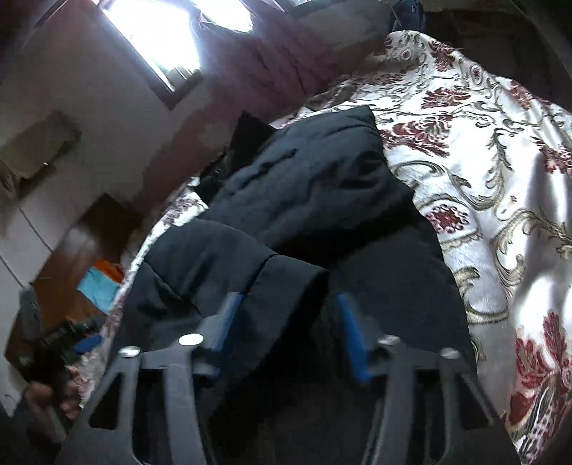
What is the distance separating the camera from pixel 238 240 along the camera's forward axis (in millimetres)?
140

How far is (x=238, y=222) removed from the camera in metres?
0.184

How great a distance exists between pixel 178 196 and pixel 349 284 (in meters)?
1.130

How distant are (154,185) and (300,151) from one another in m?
1.528

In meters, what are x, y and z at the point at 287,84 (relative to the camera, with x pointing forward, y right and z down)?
(0.898, 0.006, -0.780)

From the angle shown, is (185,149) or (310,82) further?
(185,149)

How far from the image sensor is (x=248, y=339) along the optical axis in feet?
0.334

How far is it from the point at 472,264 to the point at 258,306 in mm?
134

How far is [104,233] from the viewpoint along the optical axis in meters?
1.156

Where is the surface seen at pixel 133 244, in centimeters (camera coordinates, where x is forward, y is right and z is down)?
(122.3, -103.5, 1.8)

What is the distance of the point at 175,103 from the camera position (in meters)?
0.993

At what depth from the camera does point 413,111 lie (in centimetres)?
37.6

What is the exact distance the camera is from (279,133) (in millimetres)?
314

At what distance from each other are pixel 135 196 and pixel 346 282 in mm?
1788

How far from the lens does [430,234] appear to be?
0.121m

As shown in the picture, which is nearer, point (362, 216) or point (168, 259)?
point (362, 216)
